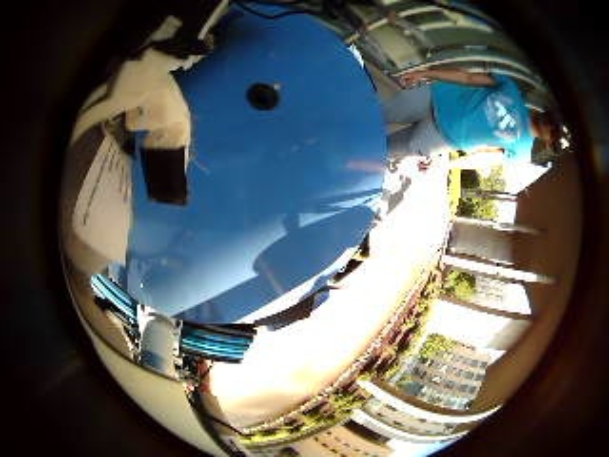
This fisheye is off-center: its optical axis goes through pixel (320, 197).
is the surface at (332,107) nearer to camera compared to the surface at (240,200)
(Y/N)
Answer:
N
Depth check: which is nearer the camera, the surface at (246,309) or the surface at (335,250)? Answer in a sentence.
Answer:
Pretty sure it's the surface at (246,309).
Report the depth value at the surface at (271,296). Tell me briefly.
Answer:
Maybe 12.6 in.
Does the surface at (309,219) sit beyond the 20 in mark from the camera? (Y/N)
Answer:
N
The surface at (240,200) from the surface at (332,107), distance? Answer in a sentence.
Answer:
They're about 14.0 in apart.
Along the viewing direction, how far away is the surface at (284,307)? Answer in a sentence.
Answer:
It's roughly 13.6 in from the lens.
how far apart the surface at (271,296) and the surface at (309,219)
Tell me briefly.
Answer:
Best guess: 8.6 in.
